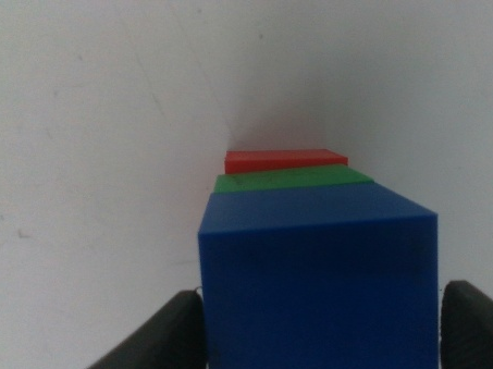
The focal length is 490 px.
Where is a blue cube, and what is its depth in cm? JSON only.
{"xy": [320, 254], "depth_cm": 11.3}
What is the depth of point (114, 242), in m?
0.237
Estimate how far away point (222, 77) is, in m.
0.230
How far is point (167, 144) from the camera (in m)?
0.232
